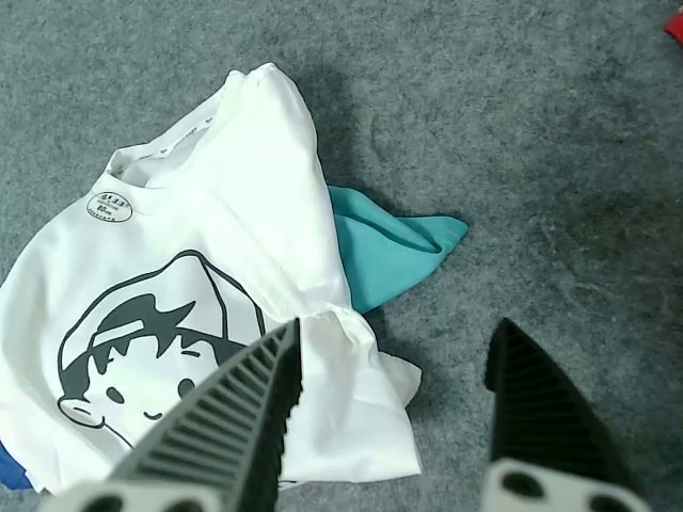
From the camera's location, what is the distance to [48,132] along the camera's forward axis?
0.40 meters

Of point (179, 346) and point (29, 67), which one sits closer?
point (179, 346)

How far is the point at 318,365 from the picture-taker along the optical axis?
0.25 meters

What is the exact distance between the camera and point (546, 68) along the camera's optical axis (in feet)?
0.93

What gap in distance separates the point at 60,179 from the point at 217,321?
228 millimetres

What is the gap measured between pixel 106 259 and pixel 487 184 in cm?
22.9

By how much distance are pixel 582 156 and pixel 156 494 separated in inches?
10.73

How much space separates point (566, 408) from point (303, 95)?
285 millimetres

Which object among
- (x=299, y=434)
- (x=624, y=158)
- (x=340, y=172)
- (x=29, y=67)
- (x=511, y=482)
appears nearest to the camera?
(x=511, y=482)

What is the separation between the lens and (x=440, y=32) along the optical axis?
12.09 inches

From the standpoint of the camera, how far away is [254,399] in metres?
0.10

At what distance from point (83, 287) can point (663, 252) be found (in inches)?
12.43

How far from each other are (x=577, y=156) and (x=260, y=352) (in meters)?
0.23

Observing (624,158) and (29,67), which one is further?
(29,67)

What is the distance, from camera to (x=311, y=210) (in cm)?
26.5

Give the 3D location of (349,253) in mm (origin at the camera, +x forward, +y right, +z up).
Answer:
(287, 6, 2)

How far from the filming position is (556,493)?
7.2 cm

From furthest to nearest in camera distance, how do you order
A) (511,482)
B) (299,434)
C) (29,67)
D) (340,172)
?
(29,67) > (340,172) > (299,434) > (511,482)

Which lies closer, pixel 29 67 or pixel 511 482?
pixel 511 482

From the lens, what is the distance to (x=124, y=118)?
0.38 meters

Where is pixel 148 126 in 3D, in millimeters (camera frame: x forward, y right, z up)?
(371, -146, 100)

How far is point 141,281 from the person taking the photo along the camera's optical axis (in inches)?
11.01

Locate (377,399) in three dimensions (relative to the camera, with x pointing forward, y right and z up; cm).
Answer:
(24.7, 1.9, -7.3)
